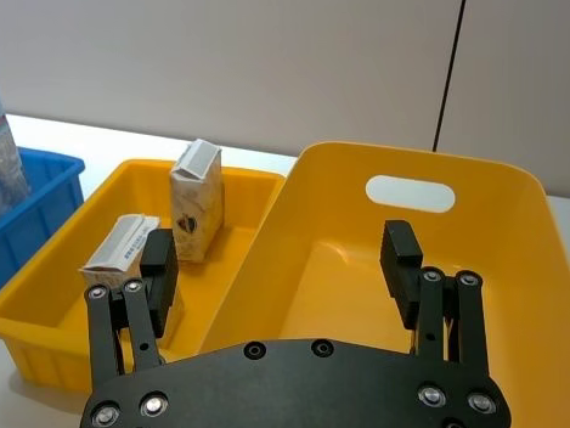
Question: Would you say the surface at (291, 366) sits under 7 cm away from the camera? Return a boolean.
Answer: False

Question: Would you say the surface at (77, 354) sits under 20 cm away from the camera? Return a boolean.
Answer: False

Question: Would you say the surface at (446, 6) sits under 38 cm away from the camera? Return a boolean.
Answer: False

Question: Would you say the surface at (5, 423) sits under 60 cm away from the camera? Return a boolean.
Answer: True

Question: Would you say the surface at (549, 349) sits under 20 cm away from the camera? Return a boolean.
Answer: False

